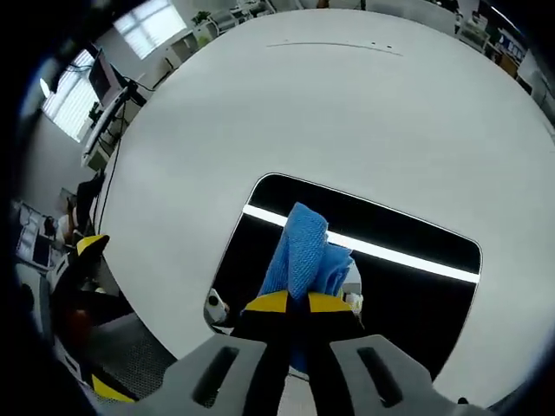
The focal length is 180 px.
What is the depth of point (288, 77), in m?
0.24
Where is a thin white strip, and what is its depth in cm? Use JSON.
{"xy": [355, 244], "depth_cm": 13.9}
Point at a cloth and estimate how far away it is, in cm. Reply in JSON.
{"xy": [307, 264], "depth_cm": 10.4}
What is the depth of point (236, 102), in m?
0.25
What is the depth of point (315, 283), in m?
0.11
